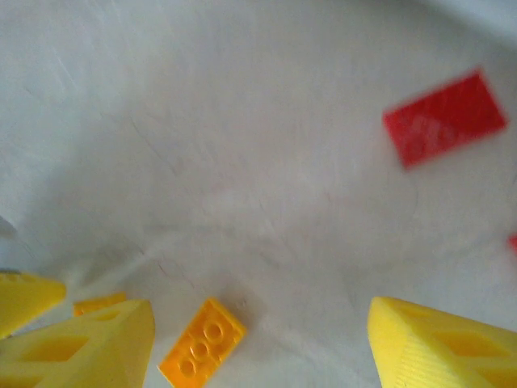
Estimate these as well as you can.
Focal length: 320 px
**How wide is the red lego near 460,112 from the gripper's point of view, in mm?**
30 millimetres

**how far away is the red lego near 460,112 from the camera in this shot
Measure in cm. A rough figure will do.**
15 centimetres

